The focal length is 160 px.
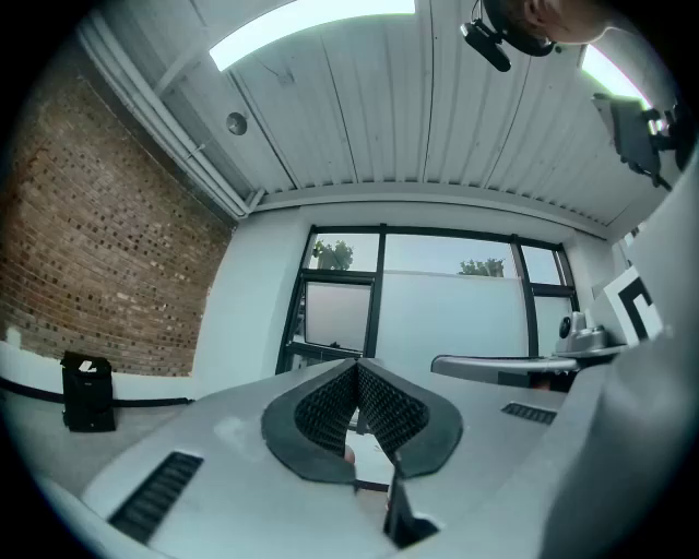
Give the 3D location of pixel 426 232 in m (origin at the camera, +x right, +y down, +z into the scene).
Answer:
(0.877, -0.565, 1.844)

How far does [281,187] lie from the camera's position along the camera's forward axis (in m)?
1.869

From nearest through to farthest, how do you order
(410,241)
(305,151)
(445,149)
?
1. (445,149)
2. (305,151)
3. (410,241)

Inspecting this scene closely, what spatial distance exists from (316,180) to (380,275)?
133.7cm

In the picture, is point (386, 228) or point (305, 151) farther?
point (386, 228)

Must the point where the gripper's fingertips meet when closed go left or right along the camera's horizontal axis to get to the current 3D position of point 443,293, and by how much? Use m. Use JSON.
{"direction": "right", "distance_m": 0.925}

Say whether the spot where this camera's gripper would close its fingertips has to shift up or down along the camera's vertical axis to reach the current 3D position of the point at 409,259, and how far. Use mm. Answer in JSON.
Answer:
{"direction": "up", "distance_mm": 274}

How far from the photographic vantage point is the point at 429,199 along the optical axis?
1.556 meters

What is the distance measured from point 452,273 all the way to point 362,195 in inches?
50.78

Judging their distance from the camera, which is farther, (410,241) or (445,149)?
(410,241)

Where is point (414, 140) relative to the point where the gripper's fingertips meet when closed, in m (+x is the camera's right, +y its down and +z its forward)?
(0.534, -1.284, 1.046)

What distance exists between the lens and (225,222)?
1853mm

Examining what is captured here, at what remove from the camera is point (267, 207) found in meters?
1.952

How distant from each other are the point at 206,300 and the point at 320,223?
1.785 meters

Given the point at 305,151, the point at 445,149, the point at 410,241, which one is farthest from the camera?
the point at 410,241

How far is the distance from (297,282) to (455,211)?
75.88 inches

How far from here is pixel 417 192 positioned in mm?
1528

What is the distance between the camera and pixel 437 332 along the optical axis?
144.6cm

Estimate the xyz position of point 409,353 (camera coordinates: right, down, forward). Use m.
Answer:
(0.522, 0.696, 1.426)

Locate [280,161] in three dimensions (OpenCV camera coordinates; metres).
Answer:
(-0.808, -1.308, 1.509)

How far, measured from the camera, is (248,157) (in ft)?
4.718

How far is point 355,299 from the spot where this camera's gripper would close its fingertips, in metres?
1.725

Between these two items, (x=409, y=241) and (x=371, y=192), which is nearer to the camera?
(x=371, y=192)

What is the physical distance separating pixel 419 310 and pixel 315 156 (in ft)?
6.225

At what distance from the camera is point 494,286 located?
148.0 centimetres

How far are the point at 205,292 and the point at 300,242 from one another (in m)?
1.377

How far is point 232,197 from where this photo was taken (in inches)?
60.22
